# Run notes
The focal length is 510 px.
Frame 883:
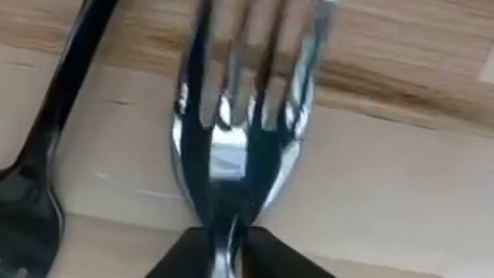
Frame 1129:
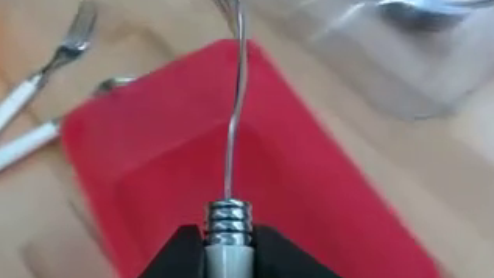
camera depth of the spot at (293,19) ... 40.5 cm.
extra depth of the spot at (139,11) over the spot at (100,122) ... 13.0 cm.
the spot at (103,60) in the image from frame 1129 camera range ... 39.6 cm.
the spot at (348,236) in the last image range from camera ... 27.4 cm.
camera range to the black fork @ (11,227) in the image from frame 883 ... 10.2 cm.
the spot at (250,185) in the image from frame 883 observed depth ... 10.1 cm.
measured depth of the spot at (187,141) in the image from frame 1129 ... 34.1 cm.
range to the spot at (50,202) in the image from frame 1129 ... 32.6 cm.
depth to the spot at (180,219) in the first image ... 10.8 cm.
